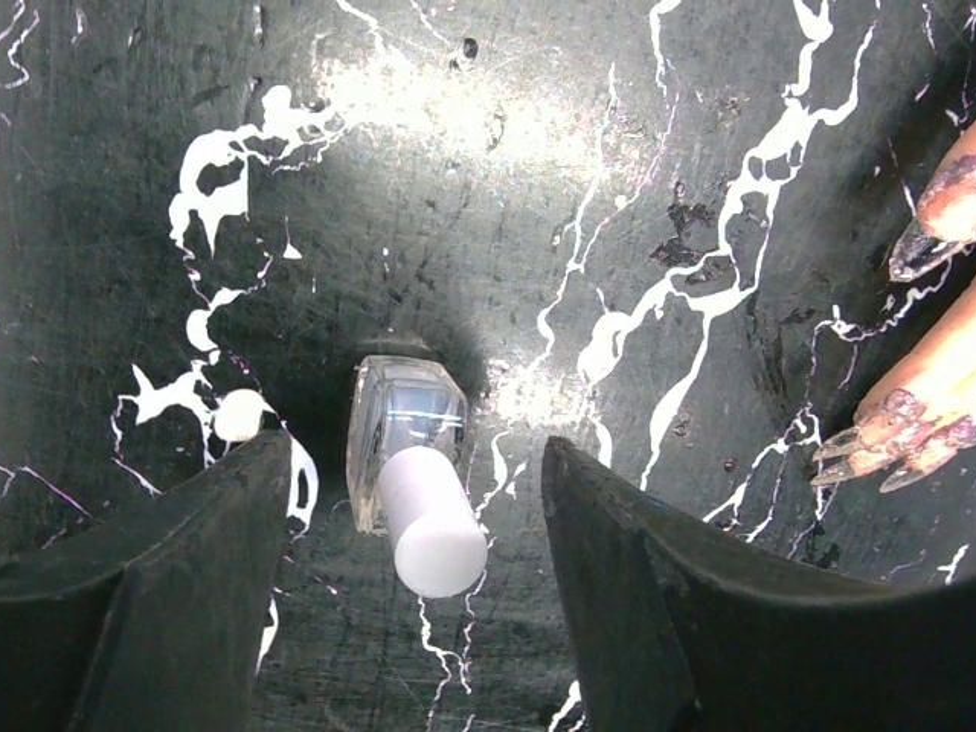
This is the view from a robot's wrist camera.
Is the white cap seen at (436, 537) narrower than a width of 3 centimetres? Write 1 for yes and 0 for no.
1
How do I get the white cap seen at (436, 537) to the location of the polish bottle seen at (404, 453)? Answer in camera directions: left/right, up/down, forward/back.
0.6 centimetres to the left, 1.0 centimetres up, 2.5 centimetres forward.
